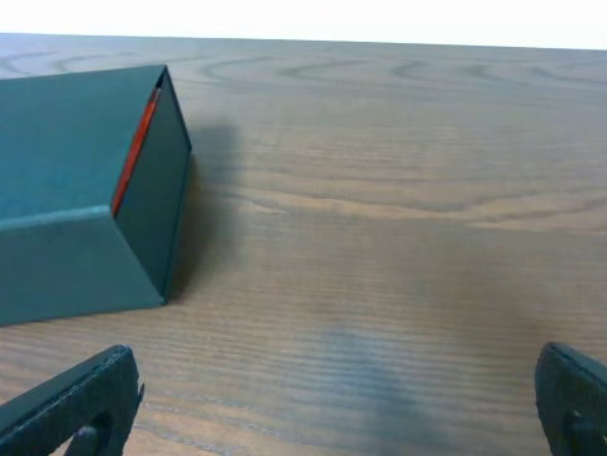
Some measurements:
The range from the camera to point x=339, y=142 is 15.4 inches.
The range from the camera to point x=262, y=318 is 10.4 inches.
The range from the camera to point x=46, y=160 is 9.6 inches.
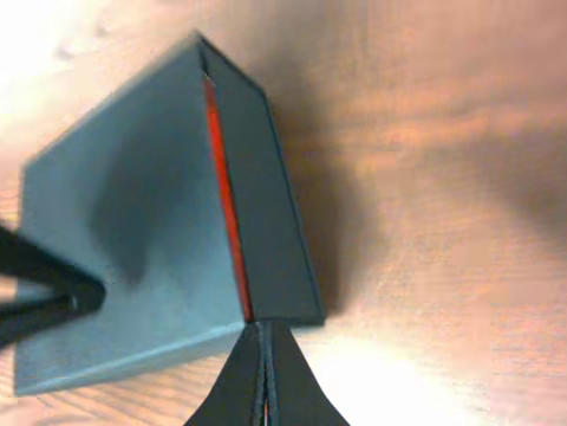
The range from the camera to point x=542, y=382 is 7.2 inches.
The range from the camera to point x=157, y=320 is 7.4 inches.
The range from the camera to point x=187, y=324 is 7.0 inches.
